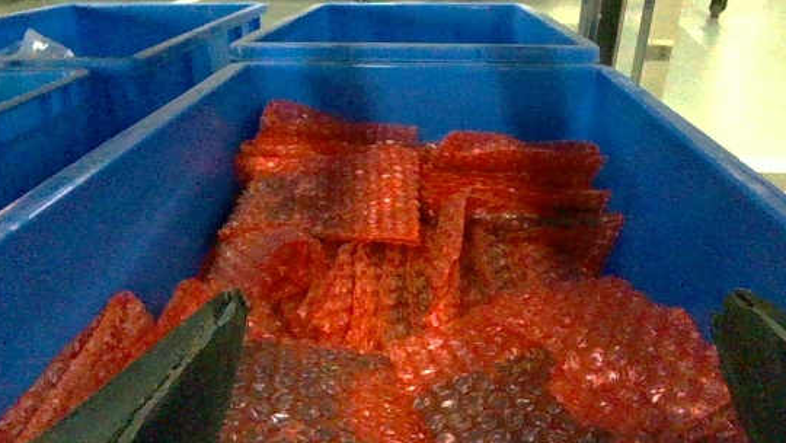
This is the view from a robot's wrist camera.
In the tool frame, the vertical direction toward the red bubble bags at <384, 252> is down.
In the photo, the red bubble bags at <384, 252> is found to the left of the gripper.
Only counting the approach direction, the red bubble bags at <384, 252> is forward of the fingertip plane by 0.231 m.
